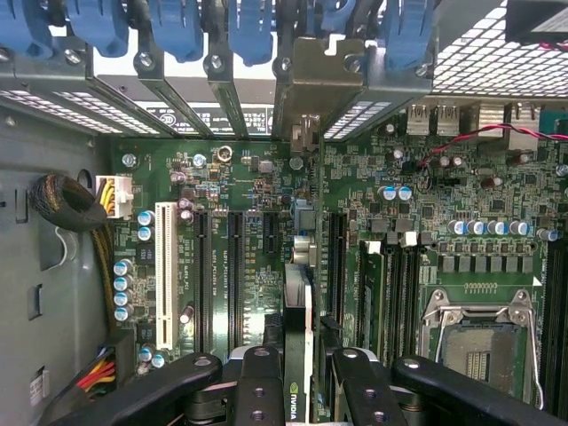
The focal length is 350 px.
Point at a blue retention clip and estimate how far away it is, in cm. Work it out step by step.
Position in the image: (249, 30)
Edges: (229, 33), (270, 33)
Size in pixels = 270 - 229 = 41 px
Real size ≈ 1.0 cm
Depth = focal length × real size / size in pixels = 350 × 1.0 / 41 = 8.5 cm
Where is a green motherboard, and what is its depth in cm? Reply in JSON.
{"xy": [223, 169], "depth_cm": 20.7}
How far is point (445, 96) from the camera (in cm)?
17.7
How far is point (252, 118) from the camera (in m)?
0.160
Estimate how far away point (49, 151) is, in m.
0.156
